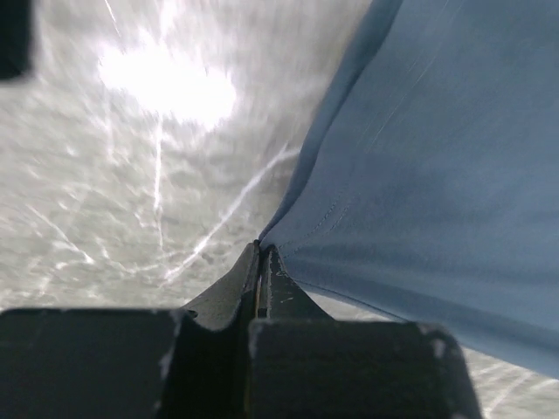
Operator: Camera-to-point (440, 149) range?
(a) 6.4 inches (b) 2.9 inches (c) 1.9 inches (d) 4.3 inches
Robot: a
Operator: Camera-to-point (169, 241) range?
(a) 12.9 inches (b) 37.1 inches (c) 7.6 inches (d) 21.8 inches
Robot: c
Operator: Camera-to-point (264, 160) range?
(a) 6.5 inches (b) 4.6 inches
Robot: a
